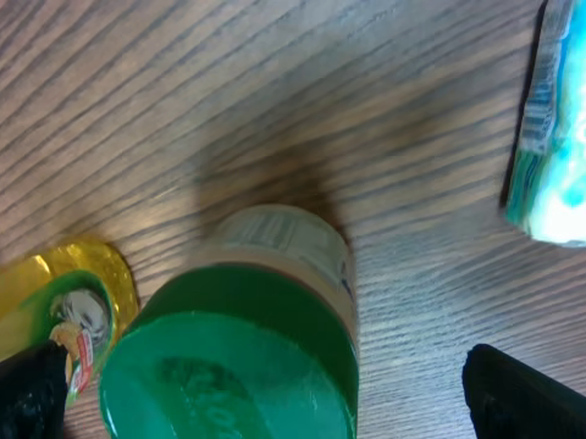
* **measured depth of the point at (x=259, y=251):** 11.2 cm
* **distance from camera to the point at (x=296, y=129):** 15.3 cm
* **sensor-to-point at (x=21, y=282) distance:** 13.7 cm
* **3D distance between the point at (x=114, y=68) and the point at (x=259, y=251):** 10.3 cm
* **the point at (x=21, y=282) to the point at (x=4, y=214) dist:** 6.9 cm
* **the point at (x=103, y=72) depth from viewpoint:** 15.5 cm
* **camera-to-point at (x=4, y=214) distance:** 18.4 cm
